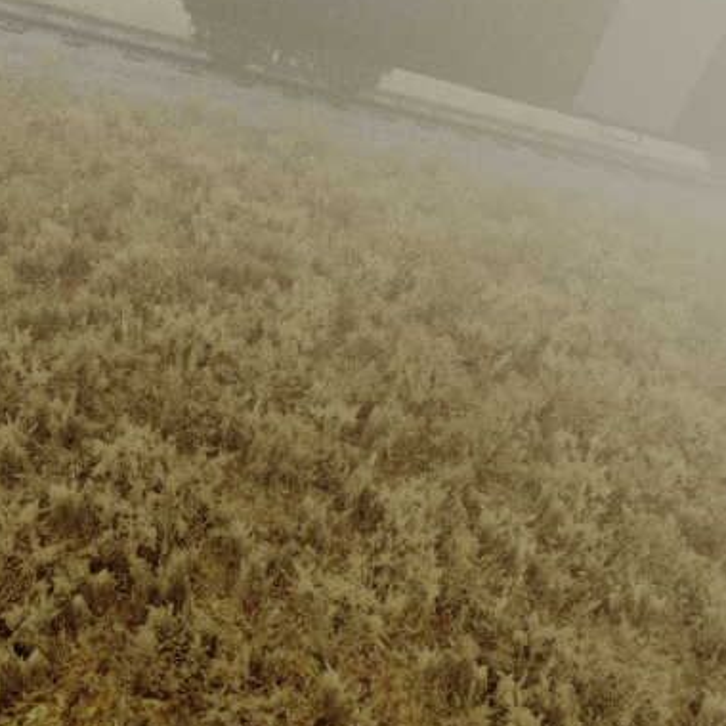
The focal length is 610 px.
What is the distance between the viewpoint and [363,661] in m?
3.87

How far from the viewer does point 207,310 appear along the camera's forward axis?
17.1 ft

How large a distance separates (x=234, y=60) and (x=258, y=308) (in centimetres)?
743

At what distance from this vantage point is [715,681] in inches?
161

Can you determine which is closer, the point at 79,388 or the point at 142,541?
the point at 142,541

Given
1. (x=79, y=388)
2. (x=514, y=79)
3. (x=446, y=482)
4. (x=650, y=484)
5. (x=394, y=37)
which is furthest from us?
(x=514, y=79)

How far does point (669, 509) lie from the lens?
5.60 metres

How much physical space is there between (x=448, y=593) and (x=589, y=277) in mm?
6857

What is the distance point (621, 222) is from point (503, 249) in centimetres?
411

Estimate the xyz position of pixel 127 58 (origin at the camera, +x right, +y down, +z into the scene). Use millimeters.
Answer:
(-4233, -5472, 10270)

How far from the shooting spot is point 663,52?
50.9 ft

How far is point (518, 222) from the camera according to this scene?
29.9ft

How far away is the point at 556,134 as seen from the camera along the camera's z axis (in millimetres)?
15396

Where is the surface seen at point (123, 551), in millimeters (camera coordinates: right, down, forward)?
(-1376, 1049, 3683)

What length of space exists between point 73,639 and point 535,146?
1345cm

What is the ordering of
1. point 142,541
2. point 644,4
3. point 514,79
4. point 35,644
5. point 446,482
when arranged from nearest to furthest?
point 35,644, point 142,541, point 446,482, point 514,79, point 644,4

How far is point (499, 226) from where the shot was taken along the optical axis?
32.5 feet

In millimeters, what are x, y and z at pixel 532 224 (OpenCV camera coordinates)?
(2643, -2200, 9362)

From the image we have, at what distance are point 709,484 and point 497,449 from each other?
86.9 inches

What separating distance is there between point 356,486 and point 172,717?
166 centimetres

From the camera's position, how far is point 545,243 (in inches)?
368

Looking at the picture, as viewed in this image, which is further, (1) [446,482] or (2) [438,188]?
(2) [438,188]

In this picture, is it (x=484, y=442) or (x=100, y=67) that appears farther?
(x=100, y=67)
